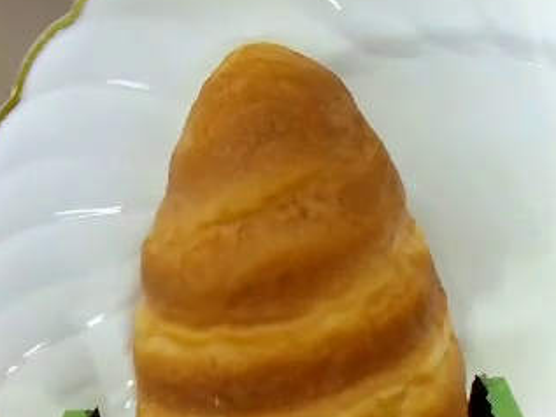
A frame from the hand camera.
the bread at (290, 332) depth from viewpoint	10.5 centimetres
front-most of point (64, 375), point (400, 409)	point (400, 409)
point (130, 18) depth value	11.1 centimetres
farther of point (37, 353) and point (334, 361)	point (37, 353)
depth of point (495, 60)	12.2 centimetres
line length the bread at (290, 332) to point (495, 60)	6.8 centimetres
